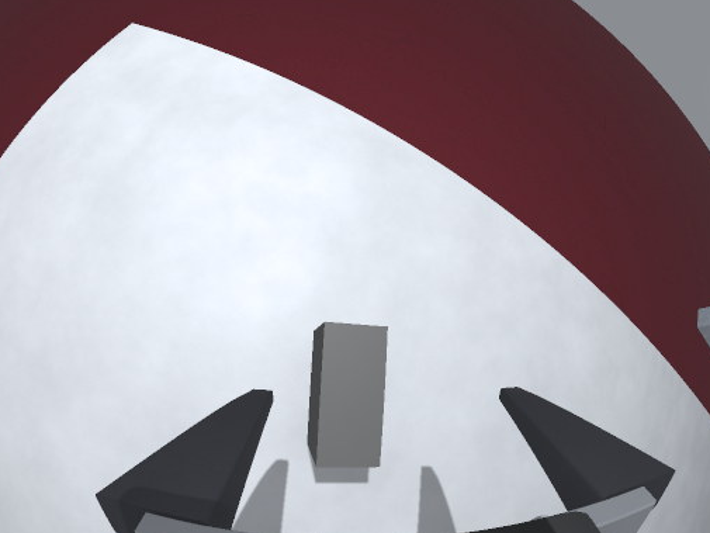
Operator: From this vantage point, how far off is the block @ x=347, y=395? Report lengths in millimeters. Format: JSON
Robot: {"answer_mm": 156}
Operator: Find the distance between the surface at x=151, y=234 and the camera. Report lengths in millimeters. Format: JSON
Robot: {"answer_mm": 203}
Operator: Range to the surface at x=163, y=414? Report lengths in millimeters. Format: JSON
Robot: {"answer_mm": 175}
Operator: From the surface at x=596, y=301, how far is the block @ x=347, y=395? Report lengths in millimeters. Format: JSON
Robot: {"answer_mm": 264}
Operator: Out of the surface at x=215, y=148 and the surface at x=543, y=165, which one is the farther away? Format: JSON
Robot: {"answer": "surface at x=543, y=165"}
